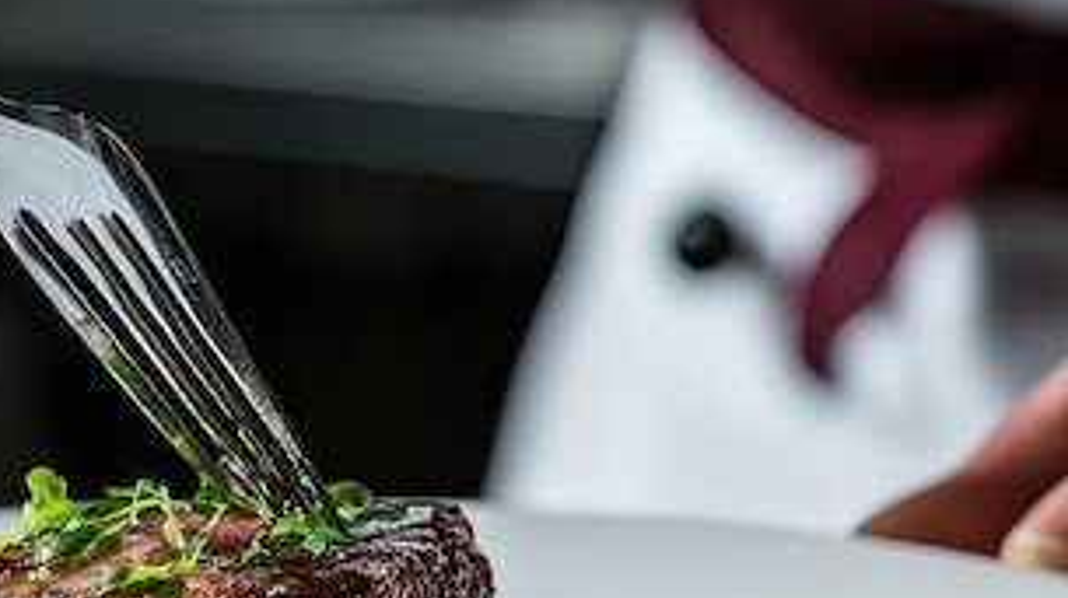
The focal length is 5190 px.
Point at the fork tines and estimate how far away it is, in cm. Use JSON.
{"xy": [176, 358], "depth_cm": 63.7}
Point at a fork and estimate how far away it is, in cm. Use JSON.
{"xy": [120, 278], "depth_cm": 63.4}
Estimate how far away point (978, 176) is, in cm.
82.4
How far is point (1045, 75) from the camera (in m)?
0.83
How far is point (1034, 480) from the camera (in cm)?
69.9
